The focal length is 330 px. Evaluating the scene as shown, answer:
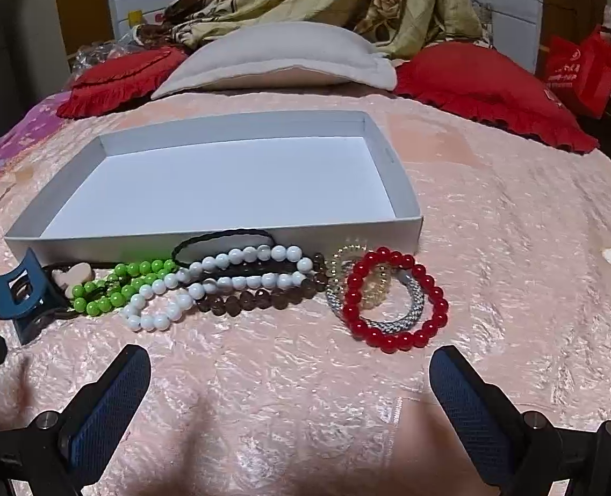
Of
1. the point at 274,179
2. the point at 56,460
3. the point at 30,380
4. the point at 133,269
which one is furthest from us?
the point at 274,179

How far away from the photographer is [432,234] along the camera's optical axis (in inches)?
9.29

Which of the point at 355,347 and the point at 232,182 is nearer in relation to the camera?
the point at 355,347

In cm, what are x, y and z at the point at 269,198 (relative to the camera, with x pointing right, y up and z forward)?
(-3.0, 4.2, 27.5)

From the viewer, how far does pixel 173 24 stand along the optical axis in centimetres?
92.3

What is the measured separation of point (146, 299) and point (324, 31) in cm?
53.5

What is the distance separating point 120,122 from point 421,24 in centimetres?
93.2

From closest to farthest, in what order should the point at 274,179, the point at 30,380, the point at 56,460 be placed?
the point at 56,460, the point at 30,380, the point at 274,179

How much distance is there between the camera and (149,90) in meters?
0.53

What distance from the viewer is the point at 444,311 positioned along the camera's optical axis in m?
0.18

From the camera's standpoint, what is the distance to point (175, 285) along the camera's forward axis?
0.655 ft

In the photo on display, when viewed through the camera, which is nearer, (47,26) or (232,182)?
(232,182)

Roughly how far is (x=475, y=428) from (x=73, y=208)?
36.6 centimetres

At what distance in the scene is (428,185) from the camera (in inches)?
11.31

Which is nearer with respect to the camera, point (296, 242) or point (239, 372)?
point (239, 372)

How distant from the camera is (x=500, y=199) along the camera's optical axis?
0.27 m

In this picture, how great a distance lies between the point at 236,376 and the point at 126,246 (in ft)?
0.39

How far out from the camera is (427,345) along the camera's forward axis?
168mm

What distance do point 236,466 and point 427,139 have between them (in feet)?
1.21

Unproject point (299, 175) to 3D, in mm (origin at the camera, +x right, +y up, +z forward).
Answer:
(-5, 67, 302)

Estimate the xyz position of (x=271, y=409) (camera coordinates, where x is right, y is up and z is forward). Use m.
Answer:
(-0.016, -0.077, 0.144)

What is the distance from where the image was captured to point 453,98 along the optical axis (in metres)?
0.46

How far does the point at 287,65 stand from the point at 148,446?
52.0cm
